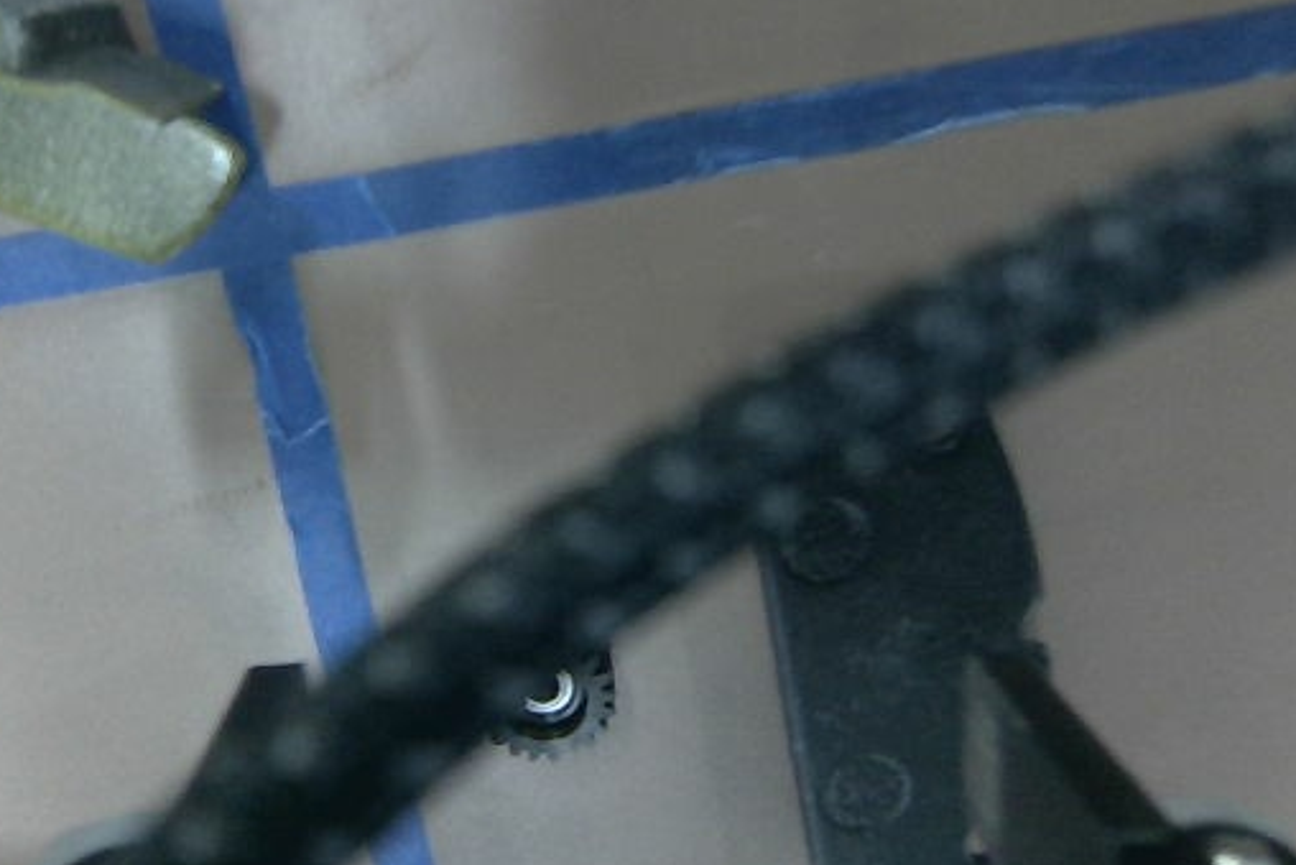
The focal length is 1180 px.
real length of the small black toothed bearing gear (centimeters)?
2.1
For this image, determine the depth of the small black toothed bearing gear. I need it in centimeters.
19.0
